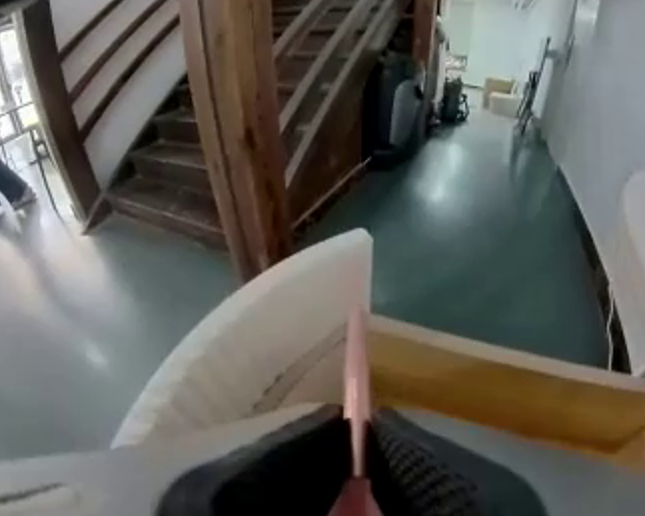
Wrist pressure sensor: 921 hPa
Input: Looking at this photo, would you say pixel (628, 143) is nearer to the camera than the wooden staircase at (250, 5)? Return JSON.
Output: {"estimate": false}
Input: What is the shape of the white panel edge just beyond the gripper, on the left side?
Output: Curved, like an arc
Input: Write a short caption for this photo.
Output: Gripper view of a staircase and hallway
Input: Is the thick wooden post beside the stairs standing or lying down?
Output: Standing
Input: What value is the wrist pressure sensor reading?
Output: 921 hPa
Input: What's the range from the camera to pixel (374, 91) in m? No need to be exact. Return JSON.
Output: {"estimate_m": 1.7}
